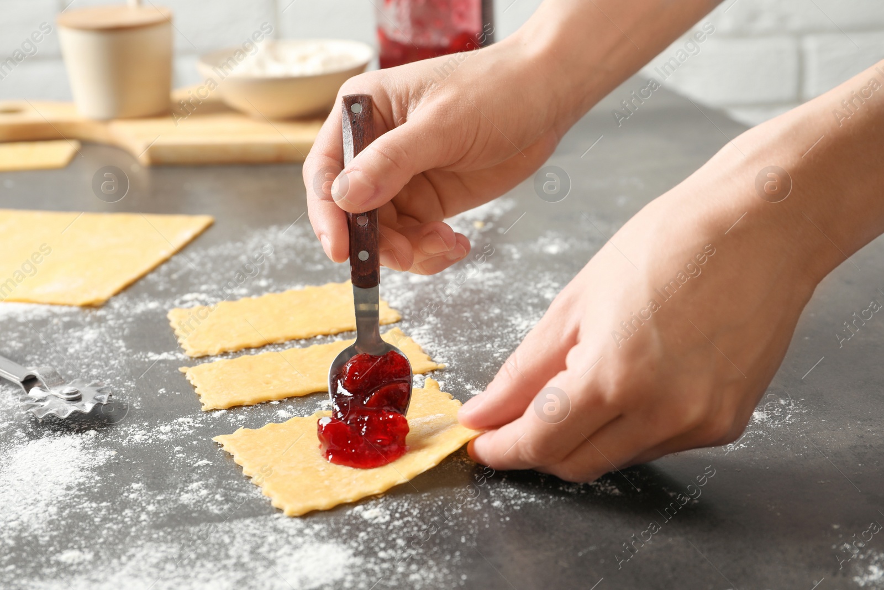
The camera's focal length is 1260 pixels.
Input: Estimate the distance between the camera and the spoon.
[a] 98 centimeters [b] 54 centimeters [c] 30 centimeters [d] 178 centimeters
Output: b
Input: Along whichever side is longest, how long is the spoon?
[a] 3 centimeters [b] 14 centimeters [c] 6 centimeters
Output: b
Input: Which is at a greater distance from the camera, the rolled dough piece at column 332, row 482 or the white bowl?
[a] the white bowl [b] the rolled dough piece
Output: a
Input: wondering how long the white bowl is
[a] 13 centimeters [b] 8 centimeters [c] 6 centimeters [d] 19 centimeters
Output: a
